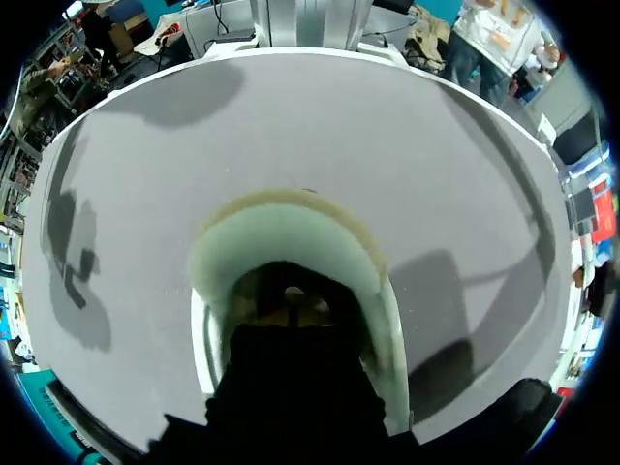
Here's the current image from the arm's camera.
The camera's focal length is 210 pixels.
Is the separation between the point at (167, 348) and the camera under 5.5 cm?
No.
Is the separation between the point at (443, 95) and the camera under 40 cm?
Yes.
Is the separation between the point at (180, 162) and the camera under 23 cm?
Yes.
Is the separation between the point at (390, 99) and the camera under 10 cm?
No.
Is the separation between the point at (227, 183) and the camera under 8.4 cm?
No.
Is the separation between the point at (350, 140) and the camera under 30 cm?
Yes.
